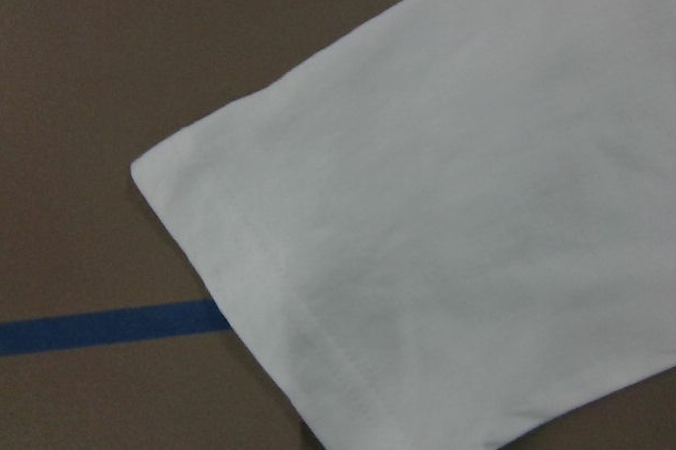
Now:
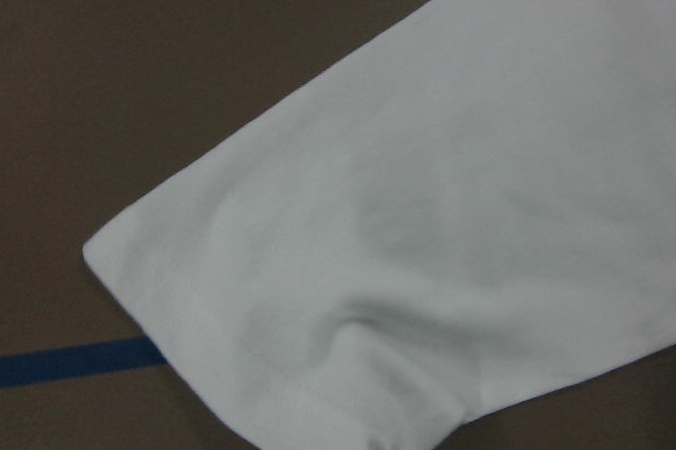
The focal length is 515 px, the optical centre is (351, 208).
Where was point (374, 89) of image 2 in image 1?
[423, 41]
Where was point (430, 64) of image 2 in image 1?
[485, 15]
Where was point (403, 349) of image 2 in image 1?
[453, 323]
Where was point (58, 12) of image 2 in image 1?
out of view
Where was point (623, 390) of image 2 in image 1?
out of view
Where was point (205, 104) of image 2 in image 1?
[241, 56]
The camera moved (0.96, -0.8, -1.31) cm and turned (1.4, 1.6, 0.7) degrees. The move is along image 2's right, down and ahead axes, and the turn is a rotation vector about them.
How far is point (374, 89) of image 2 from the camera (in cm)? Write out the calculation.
Match in image 1: (423, 41)
Lens distortion: small
Corrected for the turn = (423, 41) rotated by (-1.4, -1.6, -0.7) degrees = (406, 55)
Parallax in y = 55 - 89 = -34 px
Pixels from centre = 55 - 208 = -153 px
Depth = (focal length × move down - pixels from centre × move ahead) / parallax = (515 × (-0.8) - (-153) × (-1.31)) / (-34) = (-412 - 200.43) / (-34) = -612.43 / (-34) = 18.0 cm
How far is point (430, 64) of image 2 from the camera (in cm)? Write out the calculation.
Match in image 1: (485, 15)
Lens distortion: small
Corrected for the turn = (485, 15) rotated by (-1.4, -1.6, -0.7) degrees = (466, 29)
Parallax in x = 466 - 430 = 36 px
Pixels from centre = 466 - 351 = 115 px
Depth = (focal length × move right - pixels from centre × move ahead) / parallax = (515 × 0.96 - 115 × (-1.31)) / 36 = (494.4 - (-150.65)) / 36 = 645.05 / 36 = 17.9 cm
